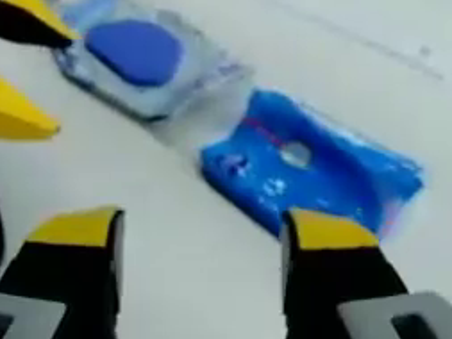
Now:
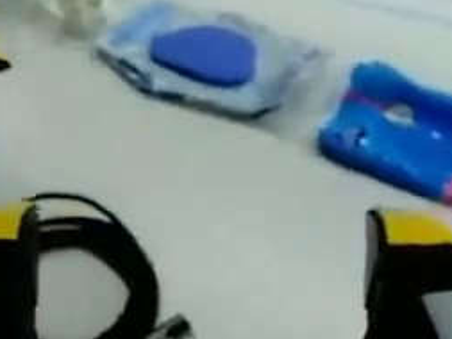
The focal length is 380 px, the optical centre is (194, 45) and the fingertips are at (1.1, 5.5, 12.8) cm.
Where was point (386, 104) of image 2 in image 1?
[283, 139]
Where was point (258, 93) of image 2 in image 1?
[164, 98]
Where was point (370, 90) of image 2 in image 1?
[268, 119]
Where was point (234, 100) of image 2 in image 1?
[137, 101]
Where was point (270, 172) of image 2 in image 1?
[150, 181]
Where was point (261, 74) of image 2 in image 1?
[177, 79]
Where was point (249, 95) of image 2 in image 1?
[154, 98]
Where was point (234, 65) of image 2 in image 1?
[156, 65]
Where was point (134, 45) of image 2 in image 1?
[77, 28]
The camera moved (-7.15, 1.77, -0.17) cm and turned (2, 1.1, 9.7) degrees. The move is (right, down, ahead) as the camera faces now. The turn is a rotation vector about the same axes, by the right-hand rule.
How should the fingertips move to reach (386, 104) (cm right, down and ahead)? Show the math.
Same point in image 1: (283, 139)
Lens distortion: too large to triangulate
Depth by eye ≈ 24.2 cm
Right of the camera ≈ 13.6 cm
Down from the camera ≈ 4.2 cm
From the fingertips = (right, down, depth) - fingertips = (13.6, 4.2, 24.2) - (1.1, 5.5, 12.8) = (12.5, -1.3, 11.4) cm
Would the fingertips close on that exact spot? no
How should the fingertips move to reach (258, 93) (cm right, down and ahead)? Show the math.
Same point in image 1: (164, 98)
Lens distortion: small
With the camera's turn undone = (164, 98) rotated by (-2, -1.1, -9.7) degrees = (167, 117)
Disparity in x = 167 - 258 = -91 px
Pixels from centre = 167 - 194 = -27 px
Depth = (focal length × move right - pixels from centre × move ahead) / disparity = (380 × (-7.15) - (-27) × (-0.17)) / (-91) = (-2717 - 4.59) / (-91) = -2721.59 / (-91) = 29.9 cm
Right of the camera = (x - centre x) × depth / focal length = (258 - 194) × 29.9 / 380 = 5.0 cm
Down from the camera = (y - centre y) × depth / focal length = (93 - 45) × 29.9 / 380 = 3.8 cm
From the fingertips = (right, down, depth) - fingertips = (5.0, 3.8, 29.9) - (1.1, 5.5, 12.8) = (3.9, -1.7, 17.1) cm
Would the fingertips close on that exact spot? no
